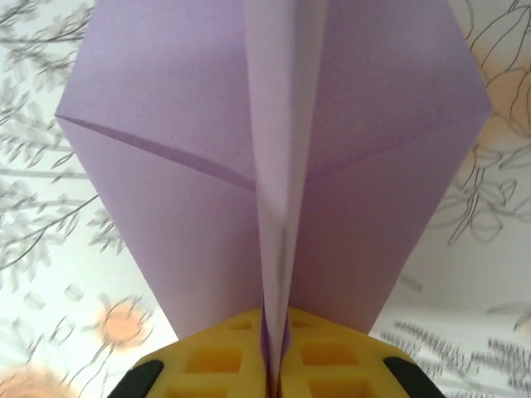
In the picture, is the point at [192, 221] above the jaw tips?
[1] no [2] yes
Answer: [2]
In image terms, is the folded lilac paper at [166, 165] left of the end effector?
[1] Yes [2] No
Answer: [1]
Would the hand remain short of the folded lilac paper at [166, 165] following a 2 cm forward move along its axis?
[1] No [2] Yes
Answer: [1]
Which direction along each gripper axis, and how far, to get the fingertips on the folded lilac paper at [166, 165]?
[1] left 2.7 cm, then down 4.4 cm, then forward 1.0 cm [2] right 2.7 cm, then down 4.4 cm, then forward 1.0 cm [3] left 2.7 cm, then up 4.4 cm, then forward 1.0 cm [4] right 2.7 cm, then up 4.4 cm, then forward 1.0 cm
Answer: [3]
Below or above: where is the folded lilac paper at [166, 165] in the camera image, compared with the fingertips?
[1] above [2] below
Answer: [1]
